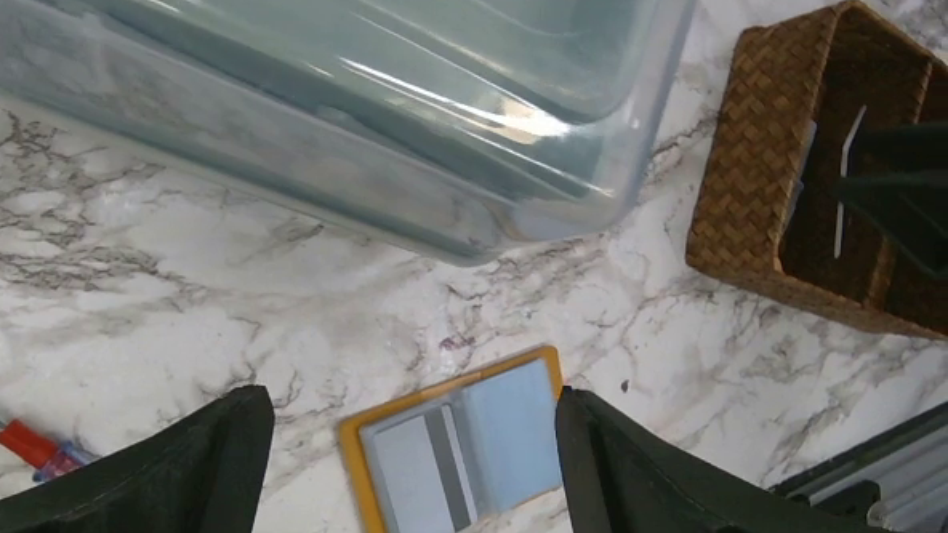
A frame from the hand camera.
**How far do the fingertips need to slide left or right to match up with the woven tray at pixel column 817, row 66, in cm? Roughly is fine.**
Right: 25 cm.

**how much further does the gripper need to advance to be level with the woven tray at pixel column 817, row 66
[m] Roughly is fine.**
Roughly 0.31 m.

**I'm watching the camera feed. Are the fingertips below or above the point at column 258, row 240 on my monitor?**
Below.

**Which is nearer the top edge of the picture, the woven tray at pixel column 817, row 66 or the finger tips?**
The woven tray at pixel column 817, row 66.

